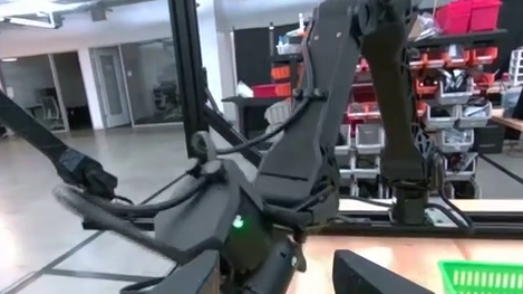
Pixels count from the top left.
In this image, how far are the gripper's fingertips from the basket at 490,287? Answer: The basket at 490,287 sits 0.412 meters from the gripper's fingertips.
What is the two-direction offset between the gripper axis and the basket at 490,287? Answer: The sideways and vertical offset from the gripper's axis to the basket at 490,287 is 0.273 meters right and 0.179 meters down.
